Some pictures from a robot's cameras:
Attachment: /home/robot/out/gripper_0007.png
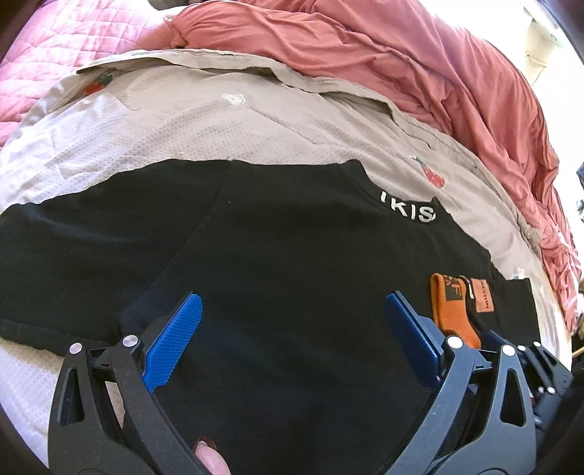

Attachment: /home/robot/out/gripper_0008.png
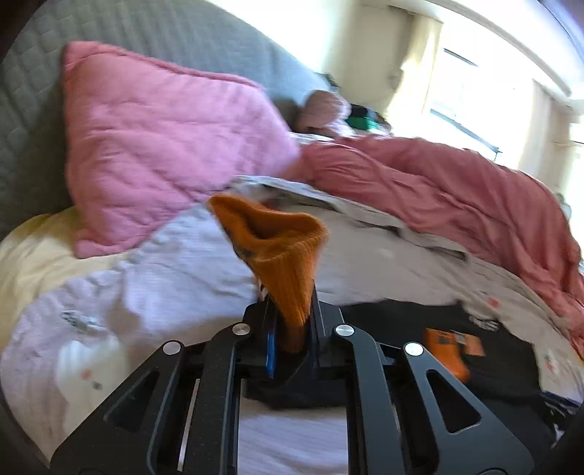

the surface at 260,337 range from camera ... 2.9 inches
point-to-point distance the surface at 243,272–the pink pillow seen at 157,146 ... 10.0 inches
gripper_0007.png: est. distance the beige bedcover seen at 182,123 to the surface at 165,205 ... 4.8 inches
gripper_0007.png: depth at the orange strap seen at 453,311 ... 6.2 inches
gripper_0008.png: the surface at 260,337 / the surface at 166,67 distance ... 21.4 inches
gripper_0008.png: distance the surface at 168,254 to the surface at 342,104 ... 41.0 inches
